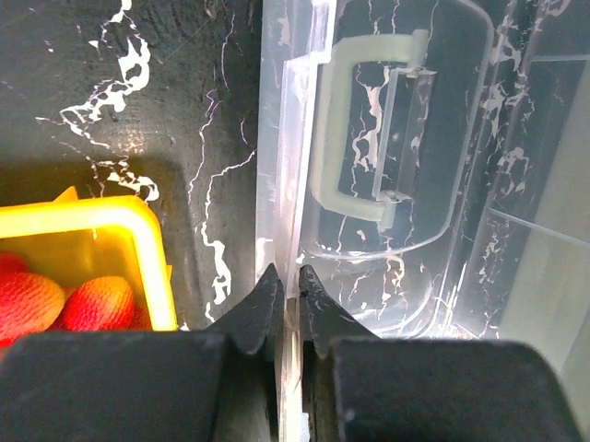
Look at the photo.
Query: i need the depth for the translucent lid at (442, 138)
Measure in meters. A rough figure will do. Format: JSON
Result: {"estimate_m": 0.27}
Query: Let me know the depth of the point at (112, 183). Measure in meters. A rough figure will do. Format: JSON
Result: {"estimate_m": 0.22}
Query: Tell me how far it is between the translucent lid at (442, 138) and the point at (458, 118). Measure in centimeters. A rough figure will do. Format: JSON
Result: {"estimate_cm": 2}
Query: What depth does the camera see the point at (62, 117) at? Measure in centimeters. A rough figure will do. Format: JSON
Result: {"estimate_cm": 20}
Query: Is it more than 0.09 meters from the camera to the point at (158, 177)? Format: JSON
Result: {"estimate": true}
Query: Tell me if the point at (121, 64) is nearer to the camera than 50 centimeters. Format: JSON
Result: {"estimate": true}
